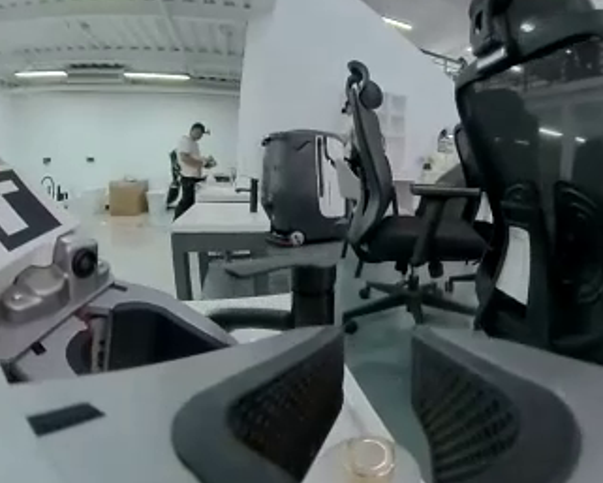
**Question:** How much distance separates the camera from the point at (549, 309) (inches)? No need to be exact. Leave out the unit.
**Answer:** 16

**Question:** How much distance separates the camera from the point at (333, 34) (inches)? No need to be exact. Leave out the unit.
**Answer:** 118

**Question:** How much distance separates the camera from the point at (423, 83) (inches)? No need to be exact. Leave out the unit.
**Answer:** 142

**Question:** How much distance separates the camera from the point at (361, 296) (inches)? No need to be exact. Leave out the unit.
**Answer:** 62

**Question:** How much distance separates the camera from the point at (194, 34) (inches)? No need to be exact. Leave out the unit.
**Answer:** 140

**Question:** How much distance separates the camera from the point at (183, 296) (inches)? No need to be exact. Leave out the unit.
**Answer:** 51

